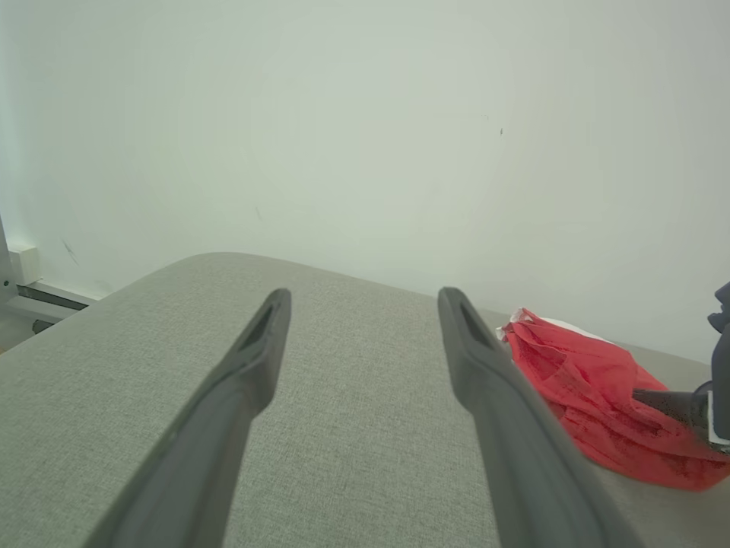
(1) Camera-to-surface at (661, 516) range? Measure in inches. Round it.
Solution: 10 inches
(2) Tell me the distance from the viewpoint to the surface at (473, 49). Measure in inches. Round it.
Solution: 23 inches
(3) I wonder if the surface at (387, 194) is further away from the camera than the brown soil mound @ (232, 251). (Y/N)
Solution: I can't see the brown soil mound here.
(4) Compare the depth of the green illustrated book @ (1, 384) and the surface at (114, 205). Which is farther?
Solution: I can't find the green illustrated book in this picture.
